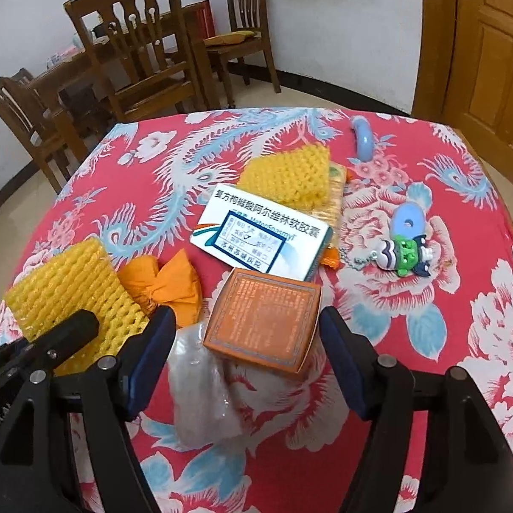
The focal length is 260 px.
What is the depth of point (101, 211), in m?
0.257
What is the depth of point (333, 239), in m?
0.172
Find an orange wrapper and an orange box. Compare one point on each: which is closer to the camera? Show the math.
Orange wrapper: pixel (168, 284), depth ≈ 16.8 cm
Orange box: pixel (263, 322), depth ≈ 11.6 cm
Depths: 11.6 < 16.8
Closer: orange box
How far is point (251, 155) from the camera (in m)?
0.266
